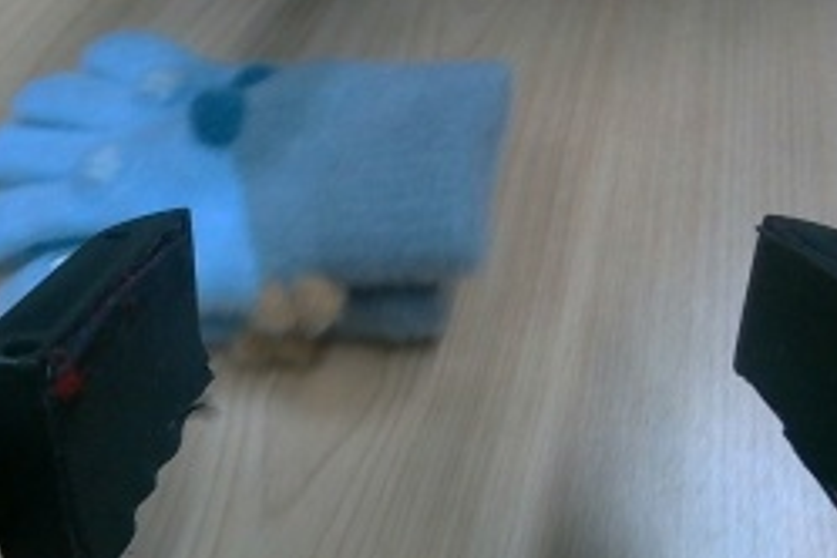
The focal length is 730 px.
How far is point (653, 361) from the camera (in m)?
0.15
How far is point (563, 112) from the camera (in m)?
0.20
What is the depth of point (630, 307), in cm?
16.1
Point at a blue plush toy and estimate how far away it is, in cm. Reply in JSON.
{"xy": [327, 159], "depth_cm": 15.3}
